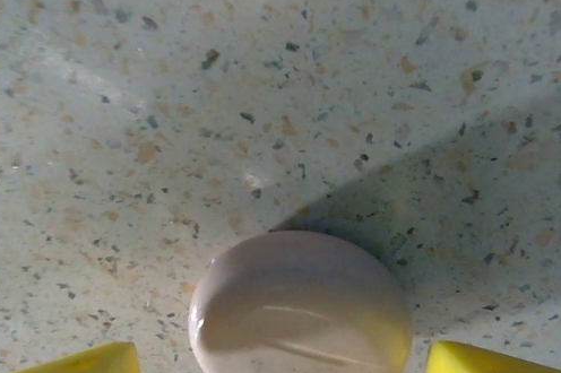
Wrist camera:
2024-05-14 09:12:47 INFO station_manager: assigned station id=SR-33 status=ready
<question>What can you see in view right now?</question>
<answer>A smooth rounded pale object, a speckled surface and two gripper fingertips</answer>
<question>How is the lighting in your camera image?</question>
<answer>The light is uneven and rather dim, with a dark shadow on the right side.</answer>
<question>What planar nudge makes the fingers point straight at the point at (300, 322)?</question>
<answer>0.3 cm right; 1.3 cm up</answer>
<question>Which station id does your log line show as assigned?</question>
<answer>SR-33</answer>
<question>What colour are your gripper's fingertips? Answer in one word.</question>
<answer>Yellow</answer>
